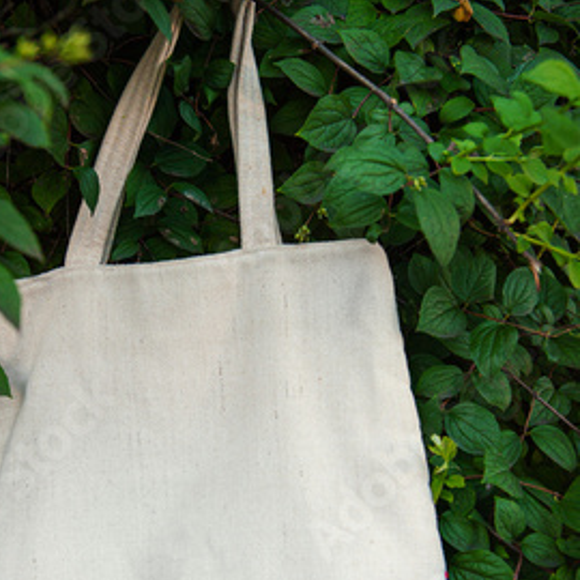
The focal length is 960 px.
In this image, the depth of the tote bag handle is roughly 900 millimeters.
